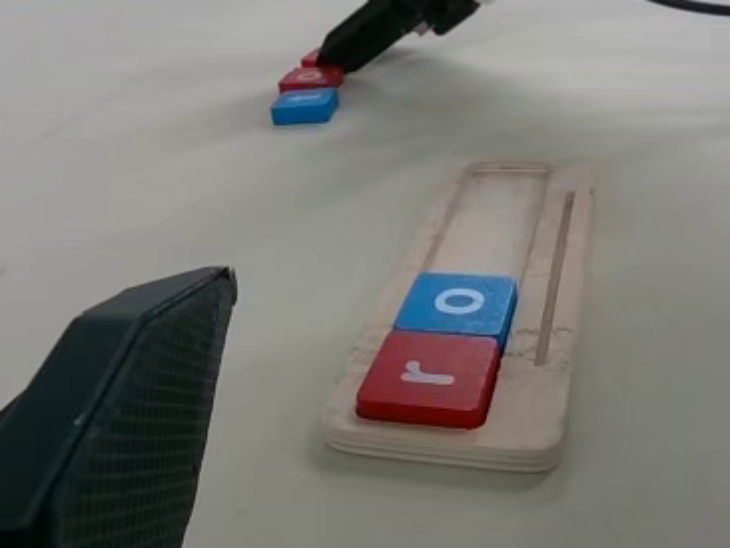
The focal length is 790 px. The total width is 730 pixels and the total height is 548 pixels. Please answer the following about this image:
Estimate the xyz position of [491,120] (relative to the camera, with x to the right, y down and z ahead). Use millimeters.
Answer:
(63, -76, 384)

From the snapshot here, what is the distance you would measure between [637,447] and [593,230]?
0.363 ft

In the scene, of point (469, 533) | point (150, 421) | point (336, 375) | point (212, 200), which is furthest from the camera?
point (212, 200)

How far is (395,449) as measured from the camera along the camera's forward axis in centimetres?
19.6

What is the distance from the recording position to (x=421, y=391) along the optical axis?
0.193 m

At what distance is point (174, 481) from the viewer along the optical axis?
3.24 inches

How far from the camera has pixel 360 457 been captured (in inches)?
8.08

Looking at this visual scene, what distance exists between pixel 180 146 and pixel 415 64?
0.509 ft

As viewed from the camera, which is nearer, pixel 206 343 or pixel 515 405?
pixel 206 343

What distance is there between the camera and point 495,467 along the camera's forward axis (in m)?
0.190

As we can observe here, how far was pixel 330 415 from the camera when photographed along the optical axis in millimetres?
204

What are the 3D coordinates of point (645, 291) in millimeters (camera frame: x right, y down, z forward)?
(89, 6, 245)

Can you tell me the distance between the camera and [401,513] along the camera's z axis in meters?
0.187

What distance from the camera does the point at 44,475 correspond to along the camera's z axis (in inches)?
2.43

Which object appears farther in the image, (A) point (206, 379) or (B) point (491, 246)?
(B) point (491, 246)

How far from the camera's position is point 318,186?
346 millimetres

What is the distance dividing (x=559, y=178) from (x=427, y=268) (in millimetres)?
83

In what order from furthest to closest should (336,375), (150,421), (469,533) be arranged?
(336,375), (469,533), (150,421)

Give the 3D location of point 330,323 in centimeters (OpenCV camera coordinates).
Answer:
(-1.1, 1.6, 25.6)

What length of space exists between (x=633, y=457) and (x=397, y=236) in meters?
0.136

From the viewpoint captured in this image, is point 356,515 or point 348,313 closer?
point 356,515

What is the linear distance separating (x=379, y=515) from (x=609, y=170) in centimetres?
19.3

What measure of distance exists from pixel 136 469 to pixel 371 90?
0.398 metres
